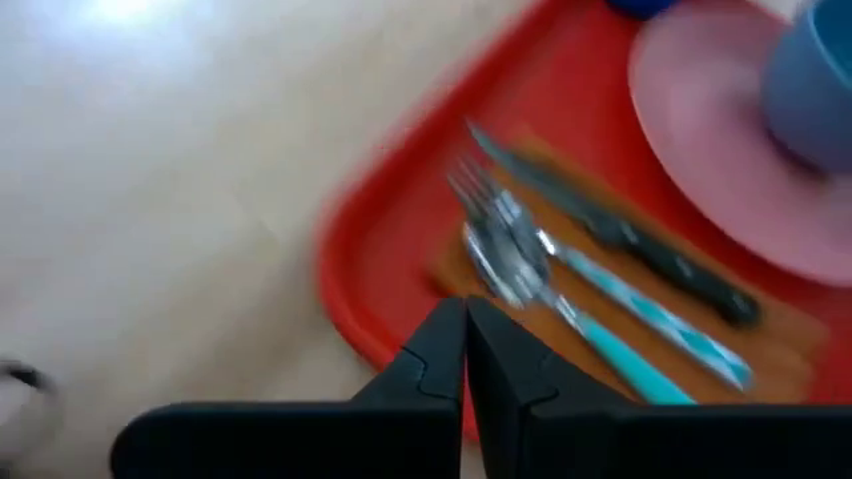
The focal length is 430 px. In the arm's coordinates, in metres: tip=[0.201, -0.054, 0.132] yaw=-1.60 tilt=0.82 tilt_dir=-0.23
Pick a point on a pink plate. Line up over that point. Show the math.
Pink plate: at (779, 208)
Going straight down, the gripper lands at: (394, 388)
Gap right in the picture ≈ 0.282 m
Gap up in the picture ≈ 0.132 m
Picture right, in the arm's axes = (cos(yaw), sin(yaw)) = (cos(-1.60), sin(-1.60)) = (-0.029, -1.000)
Picture up, in the arm's axes = (-sin(yaw), cos(yaw)) = (1.000, -0.029)
Move = gap right × picture right + gap up × picture up = 0.282 × (-0.029, -1.000) + 0.132 × (1.000, -0.029) = (0.124, -0.286) m
Goal = tip + move = (0.201, -0.054) + (0.124, -0.286) = (0.325, -0.340) m
Length of the move = √(0.124² + (-0.286)²) = 0.312 m
Lined up before the move (within 0.02 m)? 0.312 ≥ 0.02, so no
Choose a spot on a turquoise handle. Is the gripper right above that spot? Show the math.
Turquoise handle: at (648, 381)
Going straight down, the gripper lands at: (394, 388)
Gap right in the picture ≈ 0.140 m
Gap up in the picture ≈ 0.004 m
Picture right, in the arm's axes = (cos(yaw), sin(yaw)) = (cos(-1.60), sin(-1.60)) = (-0.029, -1.000)
Picture up, in the arm's axes = (-sin(yaw), cos(yaw)) = (1.000, -0.029)
Move = gap right × picture right + gap up × picture up = 0.140 × (-0.029, -1.000) + 0.004 × (1.000, -0.029) = (0.000, -0.140) m
Goal = tip + move = (0.201, -0.054) + (0.000, -0.140) = (0.201, -0.194) m
Length of the move = √(0.000² + (-0.140)²) = 0.140 m
Lined up (within 0.02 m)? 0.140 ≥ 0.02, so no
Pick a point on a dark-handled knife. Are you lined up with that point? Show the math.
Dark-handled knife: at (610, 228)
Going straight down, the gripper lands at: (394, 388)
Gap right in the picture ≈ 0.133 m
Gap up in the picture ≈ 0.099 m
Picture right, in the arm's axes = (cos(yaw), sin(yaw)) = (cos(-1.60), sin(-1.60)) = (-0.029, -1.000)
Picture up, in the arm's axes = (-sin(yaw), cos(yaw)) = (1.000, -0.029)
Move = gap right × picture right + gap up × picture up = 0.133 × (-0.029, -1.000) + 0.099 × (1.000, -0.029) = (0.095, -0.136) m
Goal = tip + move = (0.201, -0.054) + (0.095, -0.136) = (0.296, -0.190) m
Length of the move = √(0.095² + (-0.136)²) = 0.166 m
Lined up (within 0.02 m)? 0.166 ≥ 0.02, so no
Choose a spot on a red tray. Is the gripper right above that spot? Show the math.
Red tray: at (542, 87)
Going straight down, the gripper lands at: (394, 388)
Gap right in the picture ≈ 0.109 m
Gap up in the picture ≈ 0.231 m
Picture right, in the arm's axes = (cos(yaw), sin(yaw)) = (cos(-1.60), sin(-1.60)) = (-0.029, -1.000)
Picture up, in the arm's axes = (-sin(yaw), cos(yaw)) = (1.000, -0.029)
Move = gap right × picture right + gap up × picture up = 0.109 × (-0.029, -1.000) + 0.231 × (1.000, -0.029) = (0.228, -0.116) m
Goal = tip + move = (0.201, -0.054) + (0.228, -0.116) = (0.429, -0.170) m
Length of the move = √(0.228² + (-0.116)²) = 0.256 m
Lined up (within 0.02 m)? 0.256 ≥ 0.02, so no
